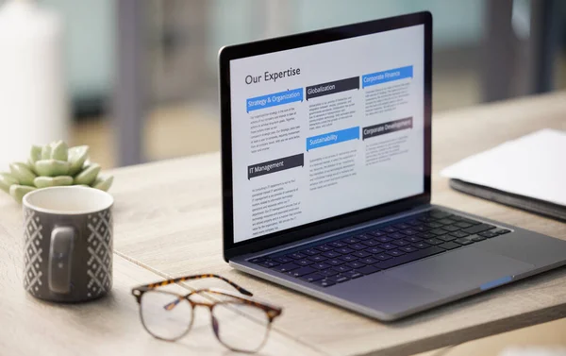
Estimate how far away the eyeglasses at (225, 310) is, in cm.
139.4
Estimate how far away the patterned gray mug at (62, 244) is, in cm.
142.0
